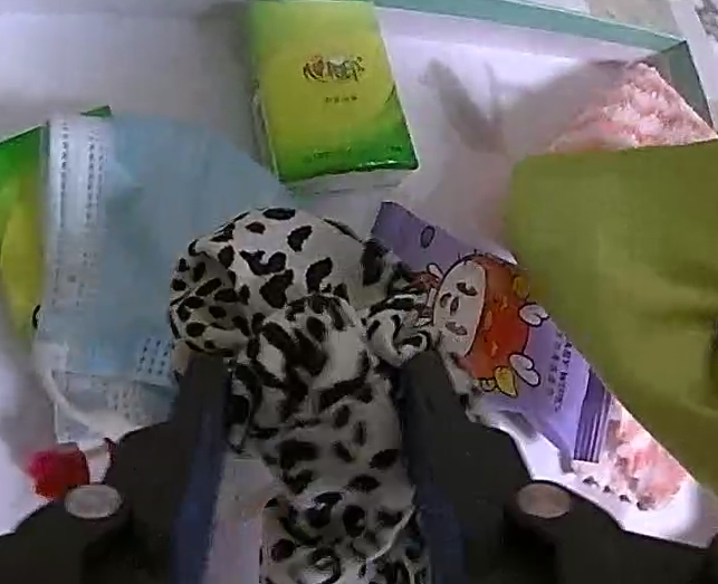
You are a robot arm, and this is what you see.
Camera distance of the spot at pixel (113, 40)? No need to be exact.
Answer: About 209 mm
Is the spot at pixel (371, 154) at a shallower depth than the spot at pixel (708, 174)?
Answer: No
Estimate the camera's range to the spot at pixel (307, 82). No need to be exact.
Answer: About 206 mm
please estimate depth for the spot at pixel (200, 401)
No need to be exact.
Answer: About 106 mm
